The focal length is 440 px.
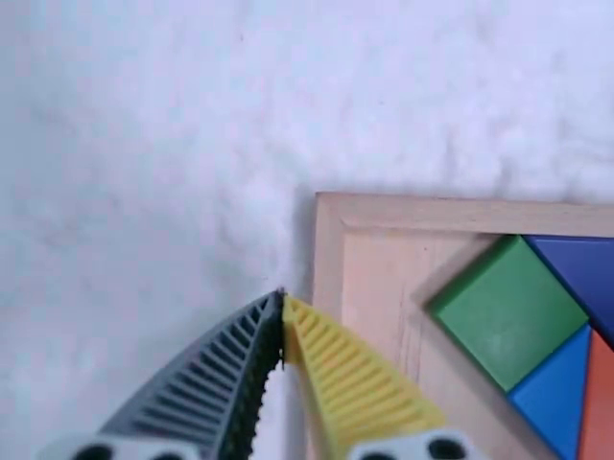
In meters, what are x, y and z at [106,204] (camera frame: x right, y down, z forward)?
(-0.053, -0.006, 0.121)

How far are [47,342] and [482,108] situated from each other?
139mm

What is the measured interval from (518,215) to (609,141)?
3.7 centimetres

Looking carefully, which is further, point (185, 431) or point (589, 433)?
point (589, 433)

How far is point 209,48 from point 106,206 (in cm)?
5.1

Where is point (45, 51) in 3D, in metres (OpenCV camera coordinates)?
(-0.066, -0.046, 0.115)

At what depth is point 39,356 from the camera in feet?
0.410

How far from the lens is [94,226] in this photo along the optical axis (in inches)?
4.77

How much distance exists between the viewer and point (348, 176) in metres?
0.123

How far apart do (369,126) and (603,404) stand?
0.103 meters

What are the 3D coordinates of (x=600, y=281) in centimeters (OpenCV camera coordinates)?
(8.3, 1.5, 12.0)

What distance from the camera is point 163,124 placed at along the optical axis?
11.9cm

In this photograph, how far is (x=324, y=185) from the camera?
0.123 meters

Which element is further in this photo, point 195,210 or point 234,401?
point 195,210

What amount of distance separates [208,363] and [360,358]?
0.114 feet

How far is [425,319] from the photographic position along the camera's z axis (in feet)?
0.408

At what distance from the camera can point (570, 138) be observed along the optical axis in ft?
0.407

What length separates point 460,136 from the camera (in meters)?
0.123

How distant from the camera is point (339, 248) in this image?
0.118 metres

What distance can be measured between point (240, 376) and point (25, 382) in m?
0.075
